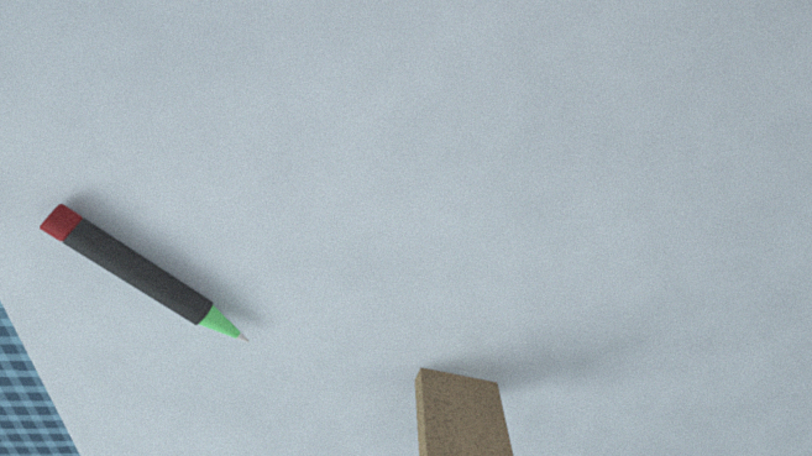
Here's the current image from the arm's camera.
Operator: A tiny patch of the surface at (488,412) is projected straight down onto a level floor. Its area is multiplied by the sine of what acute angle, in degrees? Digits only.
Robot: 0
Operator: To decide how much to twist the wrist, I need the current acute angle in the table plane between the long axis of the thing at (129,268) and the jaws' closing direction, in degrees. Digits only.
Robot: 48
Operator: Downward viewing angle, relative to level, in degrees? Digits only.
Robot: 59
